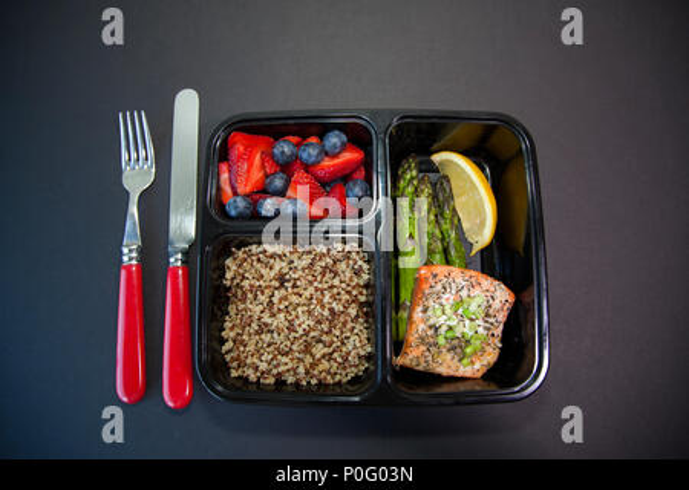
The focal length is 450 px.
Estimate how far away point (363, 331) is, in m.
0.307
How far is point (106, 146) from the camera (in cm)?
35.4
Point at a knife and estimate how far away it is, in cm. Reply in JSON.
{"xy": [178, 254], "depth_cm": 30.9}
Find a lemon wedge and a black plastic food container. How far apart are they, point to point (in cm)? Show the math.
Lemon wedge: at (470, 198), depth ≈ 31.3 cm
Black plastic food container: at (374, 233), depth ≈ 29.2 cm
Gap in the image plane ≈ 7.3 cm
Depth gap = 31.3 - 29.2 = 2.1 cm
Straight-line distance = √(gap in the image plane² + depth gap²) = √(7.3² + 2.1²) = 7.6 cm
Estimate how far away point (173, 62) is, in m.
0.361
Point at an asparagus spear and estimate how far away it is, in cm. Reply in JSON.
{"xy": [408, 239], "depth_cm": 31.4}
